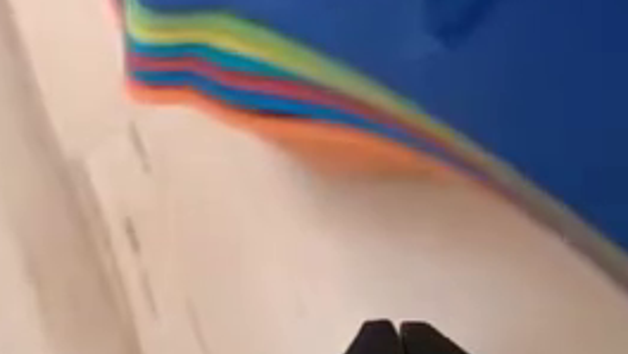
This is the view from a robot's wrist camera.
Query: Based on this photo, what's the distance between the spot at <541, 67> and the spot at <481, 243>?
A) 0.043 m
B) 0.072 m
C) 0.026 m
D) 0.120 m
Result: B
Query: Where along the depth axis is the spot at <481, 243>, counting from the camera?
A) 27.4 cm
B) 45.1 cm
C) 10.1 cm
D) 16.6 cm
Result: D
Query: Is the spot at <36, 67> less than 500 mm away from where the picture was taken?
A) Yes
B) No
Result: A
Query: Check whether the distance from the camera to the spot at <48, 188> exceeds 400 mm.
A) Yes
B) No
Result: B
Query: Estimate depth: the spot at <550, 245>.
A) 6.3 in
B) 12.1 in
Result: A
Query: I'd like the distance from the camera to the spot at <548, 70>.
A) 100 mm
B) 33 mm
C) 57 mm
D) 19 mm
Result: A
